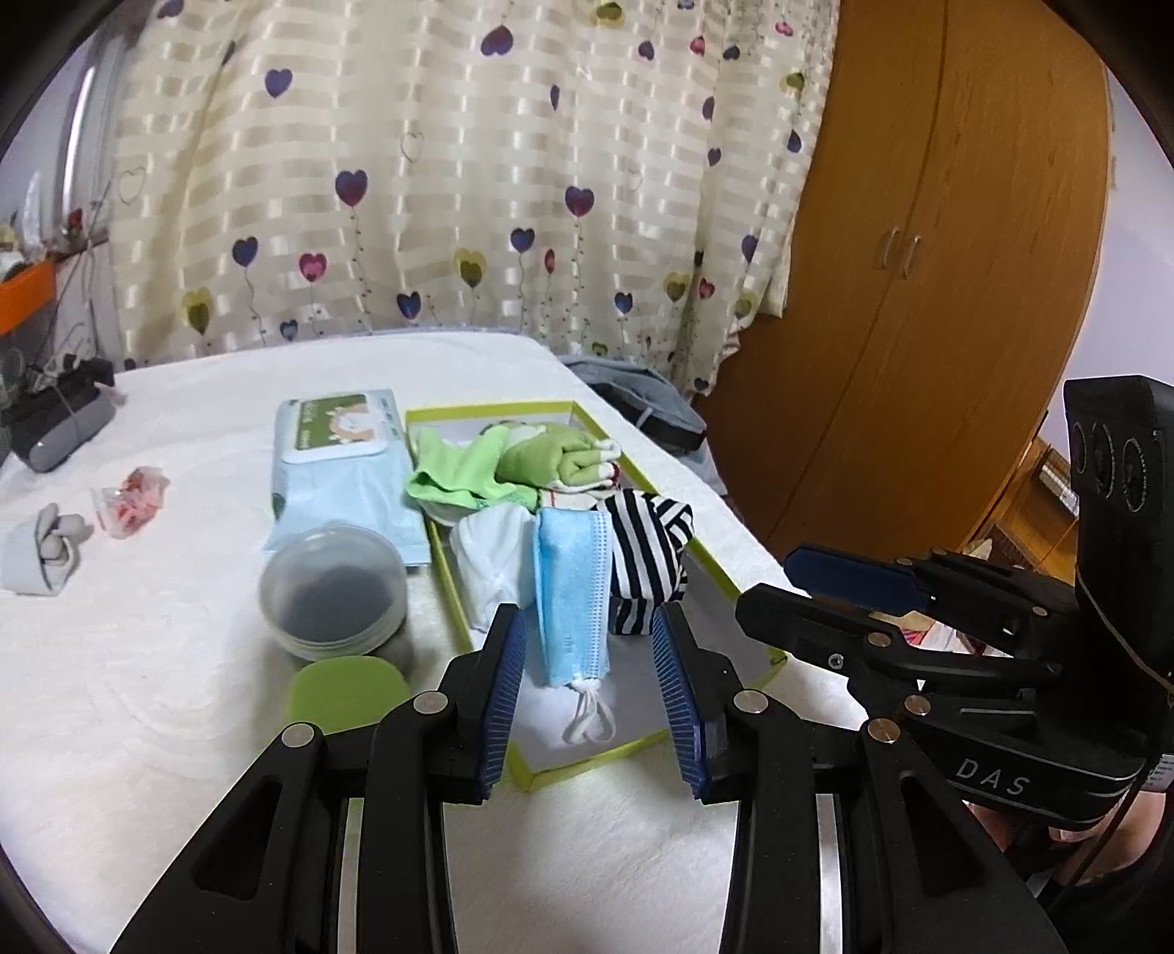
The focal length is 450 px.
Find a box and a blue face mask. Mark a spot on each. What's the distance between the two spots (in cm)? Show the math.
Box: pixel (540, 756), depth ≈ 18.6 cm
Blue face mask: pixel (572, 541), depth ≈ 19.7 cm
Gap across the image ≈ 10.3 cm
Depth gap = 19.7 - 18.6 = 1.1 cm
Total distance = sqrt(gap across the image^2 + depth gap^2) = sqrt(10.3^2 + 1.1^2) = 10.4 cm
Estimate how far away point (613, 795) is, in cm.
17.7
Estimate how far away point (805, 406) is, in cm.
93.5
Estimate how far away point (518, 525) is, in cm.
21.7
